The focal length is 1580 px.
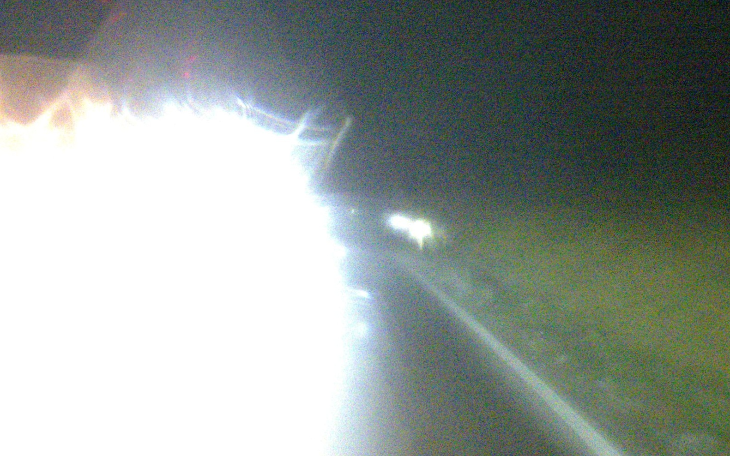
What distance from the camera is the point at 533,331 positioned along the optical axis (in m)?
17.5

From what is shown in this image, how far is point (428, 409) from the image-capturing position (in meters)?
11.1

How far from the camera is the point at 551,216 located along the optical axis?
115ft

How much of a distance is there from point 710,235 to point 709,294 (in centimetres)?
392

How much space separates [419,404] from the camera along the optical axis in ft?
36.6

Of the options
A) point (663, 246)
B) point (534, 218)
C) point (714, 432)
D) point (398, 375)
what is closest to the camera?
point (714, 432)

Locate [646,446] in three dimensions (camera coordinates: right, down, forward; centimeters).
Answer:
(172, 132, 963)

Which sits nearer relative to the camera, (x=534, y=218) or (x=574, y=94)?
(x=534, y=218)

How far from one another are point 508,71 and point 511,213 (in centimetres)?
1309

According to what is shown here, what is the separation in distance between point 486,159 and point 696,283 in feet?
153

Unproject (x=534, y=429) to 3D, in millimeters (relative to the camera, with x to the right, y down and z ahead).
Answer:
(1125, 1327, 10474)

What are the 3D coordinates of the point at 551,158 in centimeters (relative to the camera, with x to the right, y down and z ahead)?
(561, -210, 4769)

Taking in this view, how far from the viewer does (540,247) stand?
31849mm

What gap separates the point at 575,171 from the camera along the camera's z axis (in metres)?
37.7

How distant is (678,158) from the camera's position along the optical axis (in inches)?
1094

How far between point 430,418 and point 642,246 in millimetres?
13342

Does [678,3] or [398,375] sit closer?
[398,375]

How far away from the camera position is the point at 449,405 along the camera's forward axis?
11243 mm

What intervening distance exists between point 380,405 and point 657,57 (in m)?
18.9

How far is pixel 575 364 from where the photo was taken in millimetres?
13938

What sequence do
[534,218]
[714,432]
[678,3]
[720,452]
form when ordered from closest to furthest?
[720,452]
[714,432]
[678,3]
[534,218]

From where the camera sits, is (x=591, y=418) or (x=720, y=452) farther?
(x=591, y=418)

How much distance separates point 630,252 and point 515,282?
3261 millimetres
